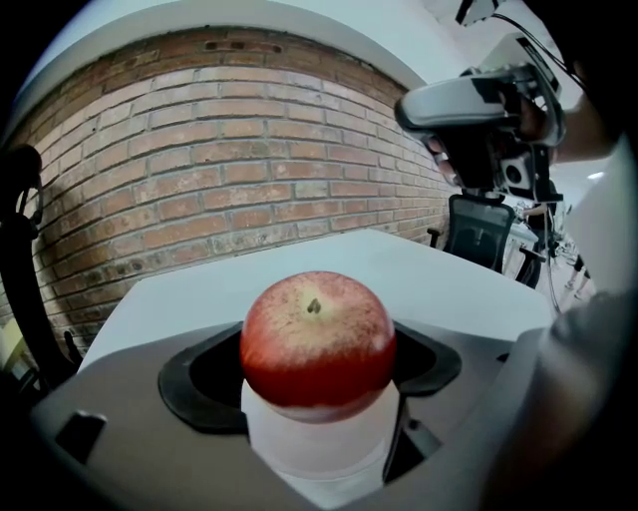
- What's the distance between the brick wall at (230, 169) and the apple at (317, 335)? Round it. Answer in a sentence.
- The distance is about 40 centimetres.
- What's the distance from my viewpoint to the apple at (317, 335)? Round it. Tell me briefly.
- Roughly 7 centimetres.
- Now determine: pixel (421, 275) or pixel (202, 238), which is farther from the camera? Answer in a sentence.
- Pixel (202, 238) is further.
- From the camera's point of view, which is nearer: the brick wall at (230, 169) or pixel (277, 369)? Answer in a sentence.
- Pixel (277, 369) is closer to the camera.
